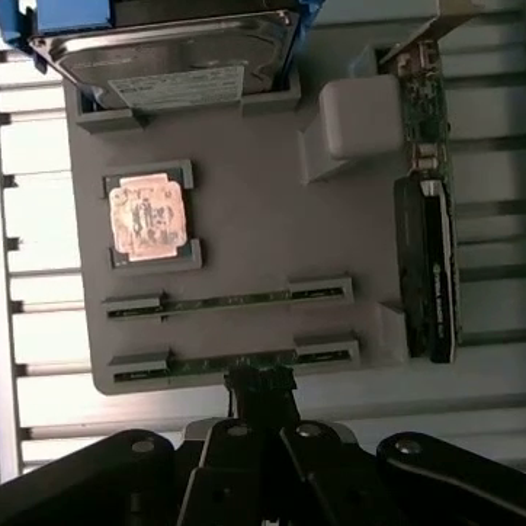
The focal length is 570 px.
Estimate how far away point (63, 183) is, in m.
0.363
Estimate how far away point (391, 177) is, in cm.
34.9
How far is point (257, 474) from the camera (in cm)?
8.8
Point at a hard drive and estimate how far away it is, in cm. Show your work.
Pixel: (147, 42)
Opposite edges: (21, 50), (309, 25)
Span in pixels = √((309 - 21)² + (50 - 25)²) = 289 px
True span ≈ 11.2 cm
Distance = focal length × true span / span in pixels = 570 × 11.2 / 289 = 22.1 cm
